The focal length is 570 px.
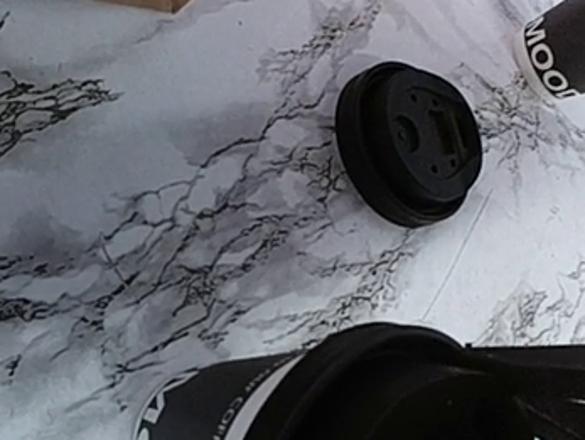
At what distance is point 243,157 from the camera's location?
0.821 ft

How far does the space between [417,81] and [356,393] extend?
0.215 metres

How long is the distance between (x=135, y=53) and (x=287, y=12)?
0.092m

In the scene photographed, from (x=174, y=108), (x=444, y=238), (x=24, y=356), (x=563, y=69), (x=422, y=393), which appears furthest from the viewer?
(x=563, y=69)

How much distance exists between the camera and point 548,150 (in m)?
0.414

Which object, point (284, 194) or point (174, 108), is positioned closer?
point (174, 108)

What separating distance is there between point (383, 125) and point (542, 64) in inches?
8.23

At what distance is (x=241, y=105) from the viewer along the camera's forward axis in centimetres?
25.6

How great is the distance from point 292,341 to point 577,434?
0.138 meters

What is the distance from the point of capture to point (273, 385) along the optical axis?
0.388 feet

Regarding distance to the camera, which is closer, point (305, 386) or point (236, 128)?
point (305, 386)

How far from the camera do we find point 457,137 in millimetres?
301

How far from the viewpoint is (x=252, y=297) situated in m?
0.237

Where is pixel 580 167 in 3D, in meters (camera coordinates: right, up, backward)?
(0.245, 0.048, -0.443)

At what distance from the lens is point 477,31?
0.392 meters

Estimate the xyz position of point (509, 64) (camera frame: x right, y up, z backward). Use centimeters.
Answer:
(16.8, 12.0, -40.7)

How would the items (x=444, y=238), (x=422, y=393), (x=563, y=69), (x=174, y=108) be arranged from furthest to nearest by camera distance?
1. (x=563, y=69)
2. (x=444, y=238)
3. (x=174, y=108)
4. (x=422, y=393)

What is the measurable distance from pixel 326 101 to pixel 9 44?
0.155 meters

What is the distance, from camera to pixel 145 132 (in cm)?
22.6

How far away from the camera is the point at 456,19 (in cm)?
37.7

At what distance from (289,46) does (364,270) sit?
118 mm

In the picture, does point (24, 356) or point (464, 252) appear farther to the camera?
point (464, 252)

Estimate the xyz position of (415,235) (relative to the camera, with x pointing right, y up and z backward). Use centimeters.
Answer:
(6.6, -0.8, -30.3)
